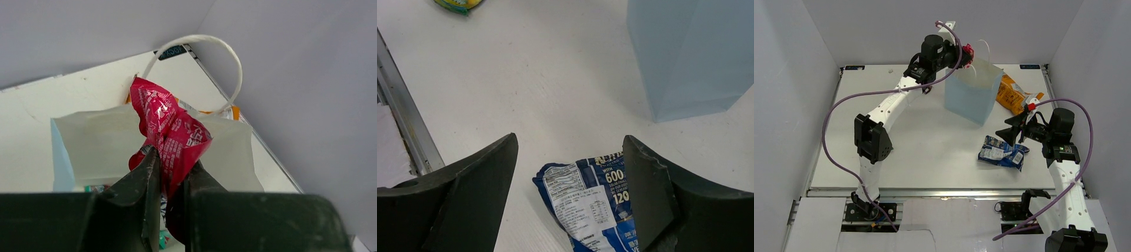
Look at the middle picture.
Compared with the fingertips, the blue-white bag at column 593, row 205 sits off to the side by 0.021 m right.
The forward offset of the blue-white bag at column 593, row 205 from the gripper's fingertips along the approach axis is 0.020 m.
